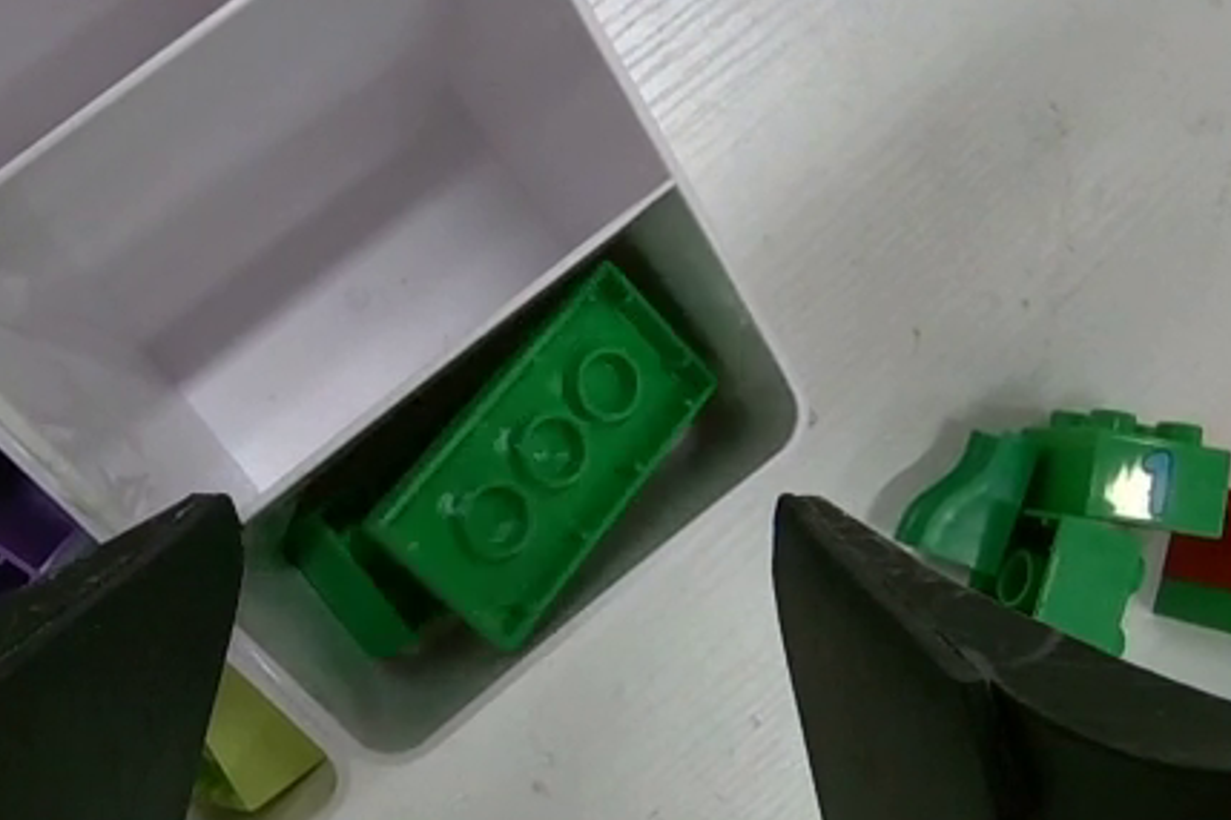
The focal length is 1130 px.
1. Which of the green lego at (538, 468) or the green brick at (965, 523) could be slid right, as the camera sees it, without getting any closer to the other?
the green brick
2. True or false: from the camera, it is false that the green brick at (965, 523) is left of the green lego at (538, 468)?
true
